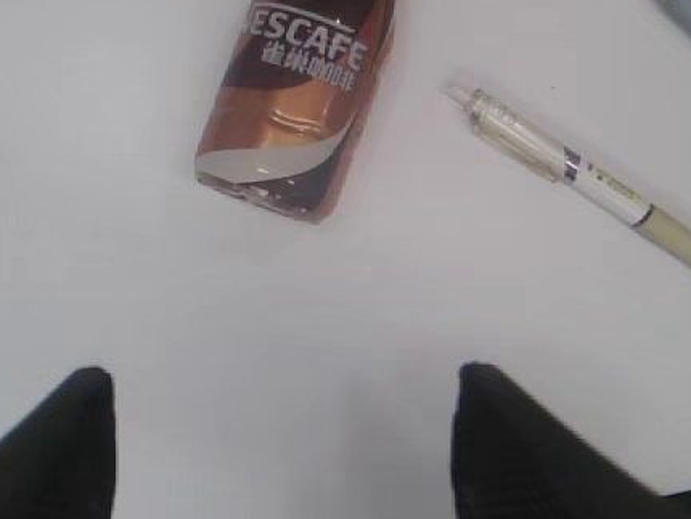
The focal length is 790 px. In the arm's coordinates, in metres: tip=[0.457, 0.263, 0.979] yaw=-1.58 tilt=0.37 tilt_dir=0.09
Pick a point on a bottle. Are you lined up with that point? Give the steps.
Bottle: at (298, 87)
Where the gripper would land: (297, 289)
Gap right in the picture ≈ 0.000 m
Gap up in the picture ≈ 0.078 m
Picture right, in the arm's axes = (cos(yaw), sin(yaw)) = (cos(-1.58), sin(-1.58)) = (-0.009, -1.000)
Picture up, in the arm's axes = (-sin(yaw), cos(yaw)) = (1.000, -0.009)
Move = gap right * picture right + gap up * picture up = 0.000 * (-0.009, -1.000) + 0.078 * (1.000, -0.009) = (0.078, -0.001) m
Goal = tip + move = (0.457, 0.263) + (0.078, -0.001) = (0.535, 0.262) m
Distance to move = sqrt(0.078^2 + (-0.001)^2) = 0.078 m
Lined up (within 0.02 m)? 0.078 >= 0.02, so no
